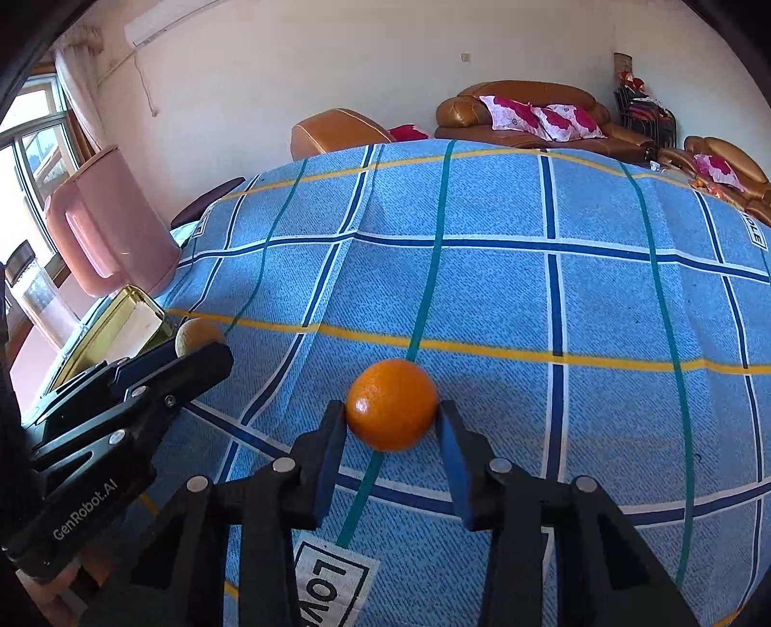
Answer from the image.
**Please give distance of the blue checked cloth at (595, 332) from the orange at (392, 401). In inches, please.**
Around 4.6 in.

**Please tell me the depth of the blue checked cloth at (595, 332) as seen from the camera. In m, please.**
Around 0.133 m.

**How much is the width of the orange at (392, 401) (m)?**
Around 0.034 m.

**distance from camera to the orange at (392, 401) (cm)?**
Around 10.6 cm.

